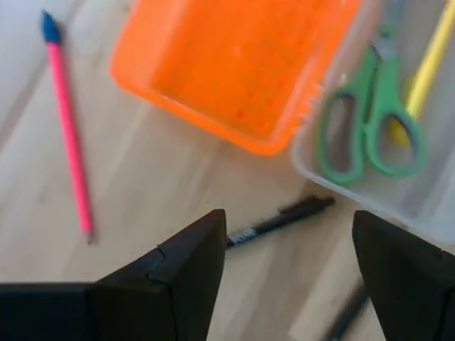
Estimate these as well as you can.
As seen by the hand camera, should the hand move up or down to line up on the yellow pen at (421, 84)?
up
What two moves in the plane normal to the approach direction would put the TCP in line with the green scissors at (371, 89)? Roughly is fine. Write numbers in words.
right: seven centimetres / up: four centimetres
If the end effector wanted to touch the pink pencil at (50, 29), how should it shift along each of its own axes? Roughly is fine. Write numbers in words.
left: eighteen centimetres / up: eight centimetres / forward: sixteen centimetres
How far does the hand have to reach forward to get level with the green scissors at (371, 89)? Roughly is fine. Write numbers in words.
thirteen centimetres
